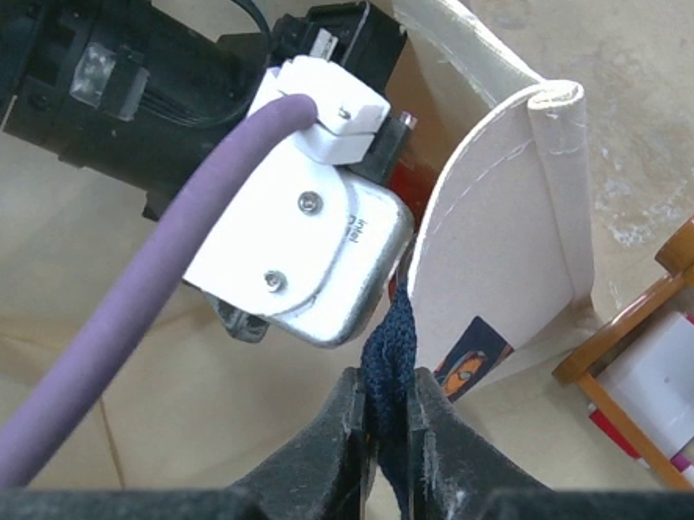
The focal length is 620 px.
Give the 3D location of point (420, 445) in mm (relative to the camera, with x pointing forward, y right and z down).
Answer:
(93, 11, 29)

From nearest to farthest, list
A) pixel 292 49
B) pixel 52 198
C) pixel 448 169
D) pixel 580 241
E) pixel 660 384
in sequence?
pixel 448 169
pixel 292 49
pixel 580 241
pixel 52 198
pixel 660 384

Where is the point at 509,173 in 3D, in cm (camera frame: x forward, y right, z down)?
(16.6, 4.4, -2.3)

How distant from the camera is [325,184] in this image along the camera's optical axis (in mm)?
153

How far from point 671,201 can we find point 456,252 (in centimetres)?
27.0

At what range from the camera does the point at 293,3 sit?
9.73 inches

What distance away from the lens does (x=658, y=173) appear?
0.38 m

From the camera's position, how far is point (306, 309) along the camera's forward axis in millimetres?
155

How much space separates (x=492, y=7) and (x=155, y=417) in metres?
0.37

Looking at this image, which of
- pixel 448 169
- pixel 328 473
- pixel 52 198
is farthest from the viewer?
pixel 52 198

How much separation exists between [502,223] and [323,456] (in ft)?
0.36

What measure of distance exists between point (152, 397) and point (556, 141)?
13.55 inches

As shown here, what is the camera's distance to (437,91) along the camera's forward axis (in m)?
0.21

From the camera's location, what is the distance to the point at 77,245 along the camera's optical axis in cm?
32.2

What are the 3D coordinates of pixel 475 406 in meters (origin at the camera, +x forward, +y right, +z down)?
(0.365, 0.079, 0.089)

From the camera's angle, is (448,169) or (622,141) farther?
(622,141)

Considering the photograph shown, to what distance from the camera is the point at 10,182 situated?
27.6cm

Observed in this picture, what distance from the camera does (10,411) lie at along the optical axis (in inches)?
13.44

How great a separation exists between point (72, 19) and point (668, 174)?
0.34m

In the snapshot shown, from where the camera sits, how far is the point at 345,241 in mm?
152

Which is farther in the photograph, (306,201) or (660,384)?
(660,384)

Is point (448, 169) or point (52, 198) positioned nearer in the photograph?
point (448, 169)
